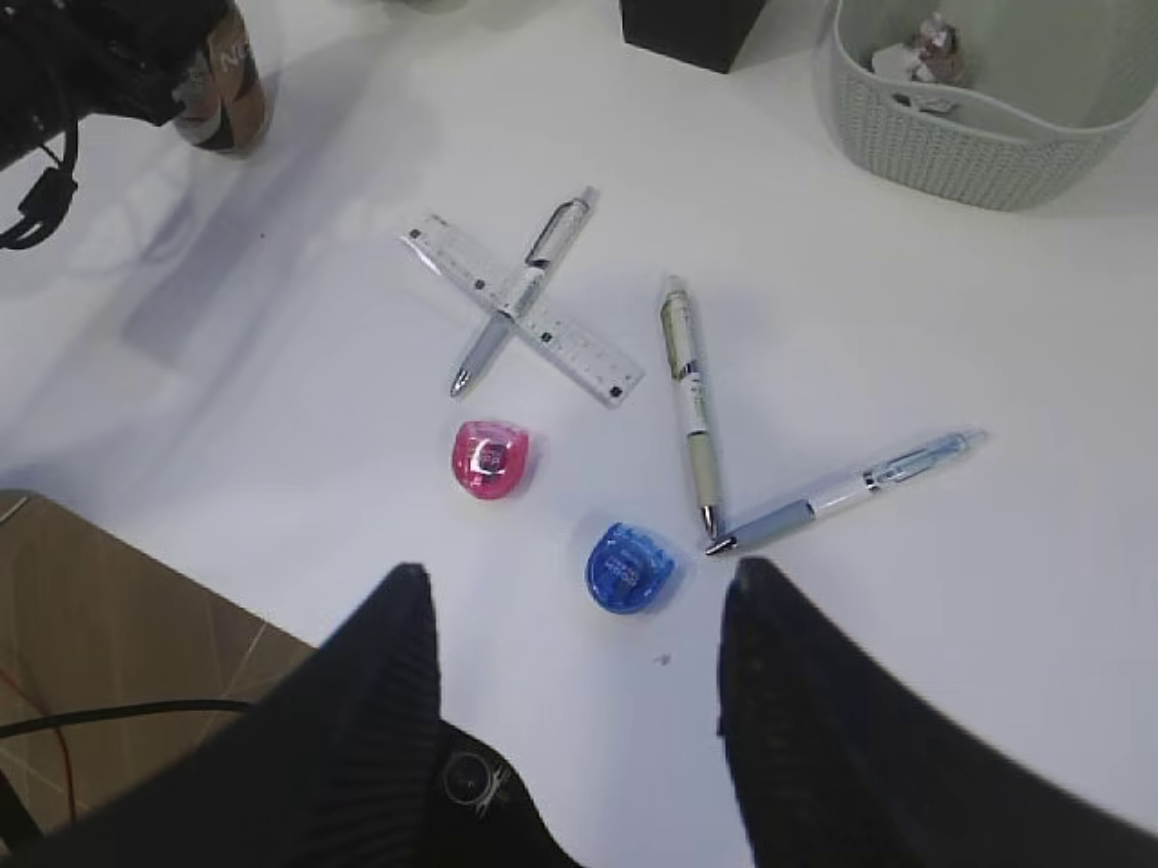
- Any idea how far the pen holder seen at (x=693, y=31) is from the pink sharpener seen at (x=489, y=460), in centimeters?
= 28.2
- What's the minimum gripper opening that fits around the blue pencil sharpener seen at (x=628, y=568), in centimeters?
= 3.8
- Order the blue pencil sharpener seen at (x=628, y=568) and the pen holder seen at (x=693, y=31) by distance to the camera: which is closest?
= blue pencil sharpener
